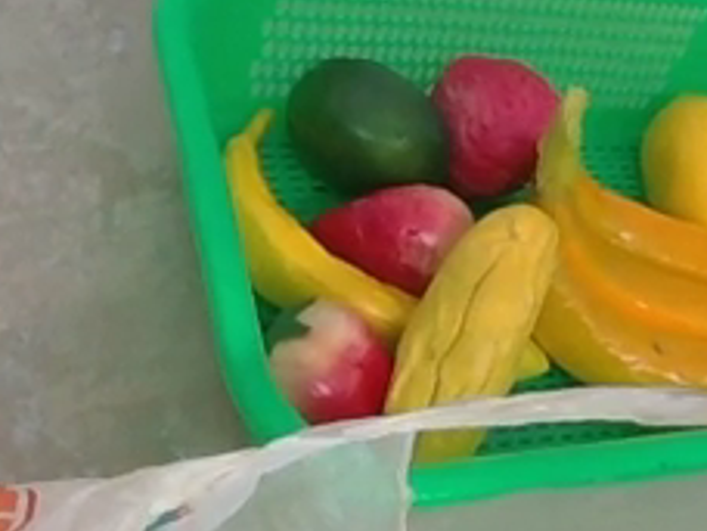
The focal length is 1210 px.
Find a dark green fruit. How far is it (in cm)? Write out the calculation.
Position in the image: (367, 131)
Edge pixels: (289, 127), (444, 127)
Size in pixels = 444 - 289 = 155 px
Actual size ≈ 7.2 cm
Depth = focal length · actual size / size in pixels = 1210 · 7.2 / 155 = 56.2 cm
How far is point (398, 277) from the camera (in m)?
0.534
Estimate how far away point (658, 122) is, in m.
0.643
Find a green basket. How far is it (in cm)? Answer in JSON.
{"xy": [258, 1], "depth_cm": 53.7}
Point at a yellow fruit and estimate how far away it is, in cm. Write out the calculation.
Position in the image: (705, 163)
Edge pixels: (705, 97), (705, 225)
Size in pixels = 225 - 97 = 128 px
Actual size ≈ 6.9 cm
Depth = focal length · actual size / size in pixels = 1210 · 6.9 / 128 = 65.2 cm
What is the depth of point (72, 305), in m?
0.518
